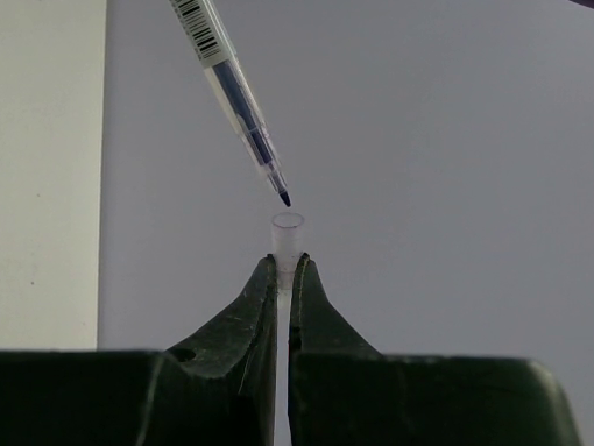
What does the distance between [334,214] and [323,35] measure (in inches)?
10.74

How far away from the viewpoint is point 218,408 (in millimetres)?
49

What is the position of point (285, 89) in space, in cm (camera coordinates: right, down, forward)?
(-1.6, -19.8, 67.5)

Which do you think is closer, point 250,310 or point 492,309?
point 250,310

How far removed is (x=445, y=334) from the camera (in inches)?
24.20

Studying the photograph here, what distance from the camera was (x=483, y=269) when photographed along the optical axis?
2.018ft

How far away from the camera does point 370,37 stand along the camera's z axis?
0.67m

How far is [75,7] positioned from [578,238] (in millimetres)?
754

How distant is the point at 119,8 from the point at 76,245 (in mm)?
381

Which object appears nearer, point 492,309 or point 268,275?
point 268,275

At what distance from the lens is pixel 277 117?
670 millimetres

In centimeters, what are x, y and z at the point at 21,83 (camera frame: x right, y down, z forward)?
(-30.8, -15.6, 50.8)

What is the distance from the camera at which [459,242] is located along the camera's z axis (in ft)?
2.04

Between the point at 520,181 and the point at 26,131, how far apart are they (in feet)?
2.04

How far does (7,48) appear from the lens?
1.594 ft

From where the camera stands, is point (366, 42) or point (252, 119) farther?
point (366, 42)

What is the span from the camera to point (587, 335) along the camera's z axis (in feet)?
1.95

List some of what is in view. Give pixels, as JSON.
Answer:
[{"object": "clear cap", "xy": [288, 229]}]
